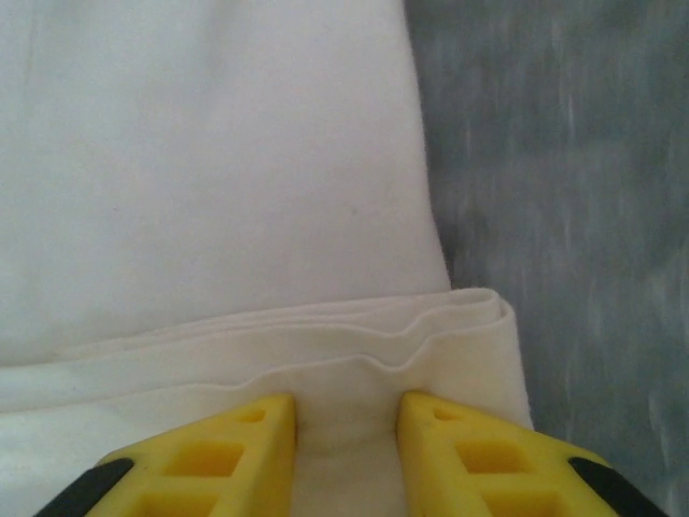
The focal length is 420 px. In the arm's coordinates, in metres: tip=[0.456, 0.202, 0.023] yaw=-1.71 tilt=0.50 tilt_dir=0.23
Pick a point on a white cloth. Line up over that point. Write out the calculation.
White cloth: at (348, 358)
Where the gripper would land: (350, 413)
Offset right in the image: about 0.000 m
Offset up in the image: about 0.013 m
Image right, in the arm's axes = (cos(yaw), sin(yaw)) = (cos(-1.71), sin(-1.71)) = (-0.139, -0.990)
Image up, in the arm's axes = (-sin(yaw), cos(yaw)) = (0.990, -0.139)
Move = offset right * image right + offset up * image up = 0.000 * (-0.139, -0.990) + 0.013 * (0.990, -0.139) = (0.013, -0.002) m
Goal = tip + move = (0.456, 0.202) + (0.013, -0.002) = (0.469, 0.200) m
Length of the move = sqrt(0.013^2 + (-0.002)^2) = 0.013 m
Lined up to begin with (within 0.02 m)? 0.013 < 0.02, so yes
